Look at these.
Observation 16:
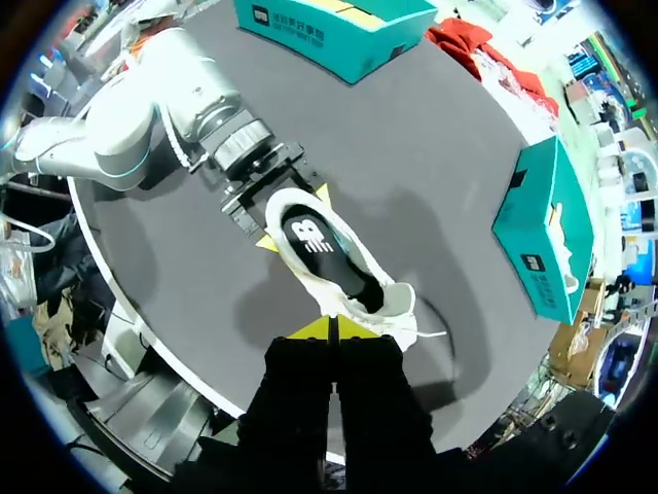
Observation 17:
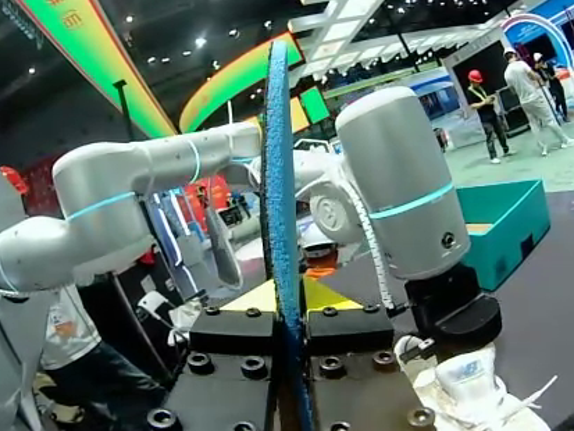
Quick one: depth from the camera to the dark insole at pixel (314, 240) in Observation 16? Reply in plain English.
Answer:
28.9 cm.
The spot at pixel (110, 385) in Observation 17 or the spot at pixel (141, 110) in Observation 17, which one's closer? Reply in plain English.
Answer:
The spot at pixel (110, 385) in Observation 17, by the look of it.
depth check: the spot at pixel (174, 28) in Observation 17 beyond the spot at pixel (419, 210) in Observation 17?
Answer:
Yep
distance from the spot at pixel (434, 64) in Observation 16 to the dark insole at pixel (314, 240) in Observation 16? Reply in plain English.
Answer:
Somewhere around 52.9 cm.
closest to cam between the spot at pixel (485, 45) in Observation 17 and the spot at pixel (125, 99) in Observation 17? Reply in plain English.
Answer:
The spot at pixel (485, 45) in Observation 17 is closer to the camera.
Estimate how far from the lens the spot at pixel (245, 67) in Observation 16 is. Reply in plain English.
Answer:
It's 32.2 cm away.
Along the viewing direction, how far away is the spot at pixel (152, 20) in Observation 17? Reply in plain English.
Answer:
Its depth is about 499.1 cm.
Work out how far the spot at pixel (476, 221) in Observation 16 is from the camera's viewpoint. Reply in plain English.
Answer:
Around 36.5 cm.
